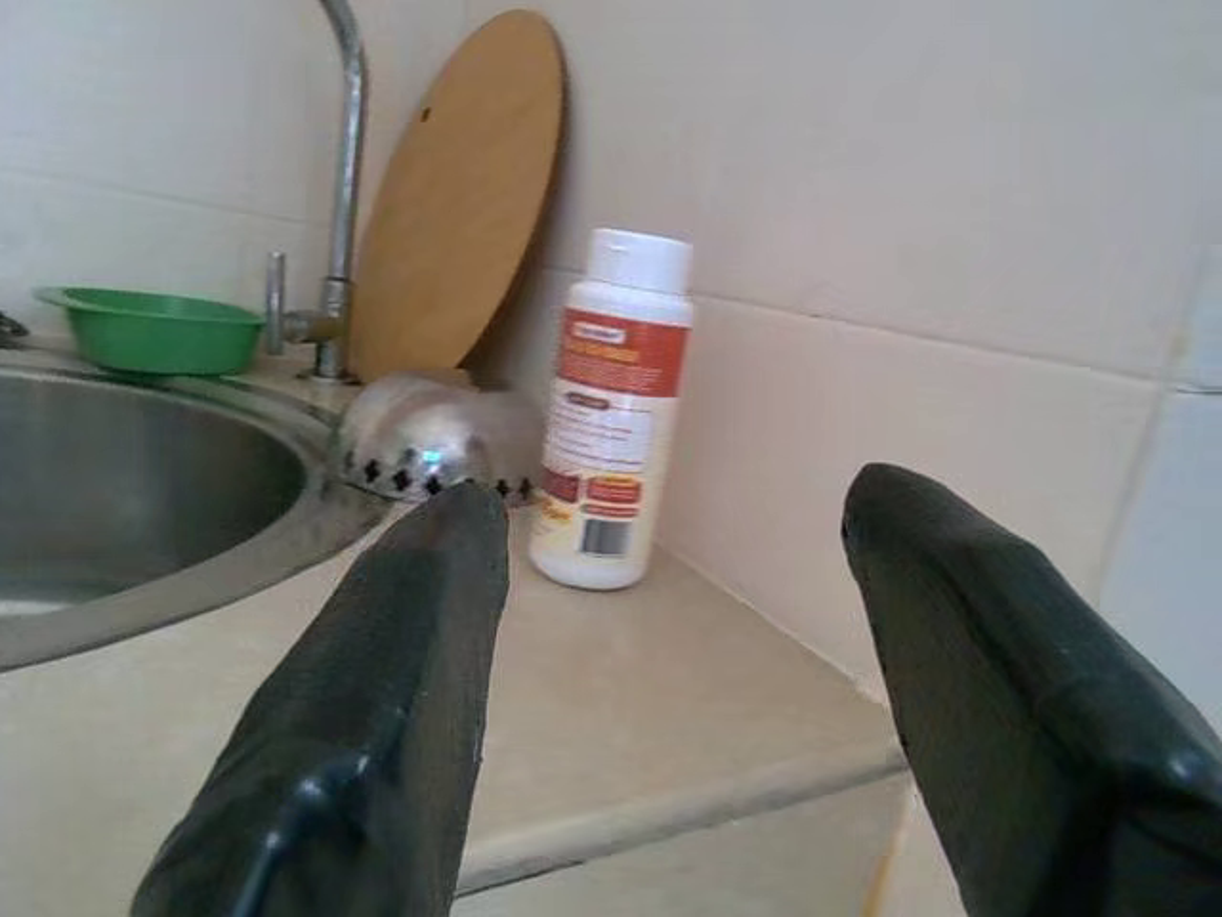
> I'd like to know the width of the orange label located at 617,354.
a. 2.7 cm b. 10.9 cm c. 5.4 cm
a
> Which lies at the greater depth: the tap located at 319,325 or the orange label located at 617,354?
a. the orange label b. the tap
b
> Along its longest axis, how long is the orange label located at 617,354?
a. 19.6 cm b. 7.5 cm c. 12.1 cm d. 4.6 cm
d
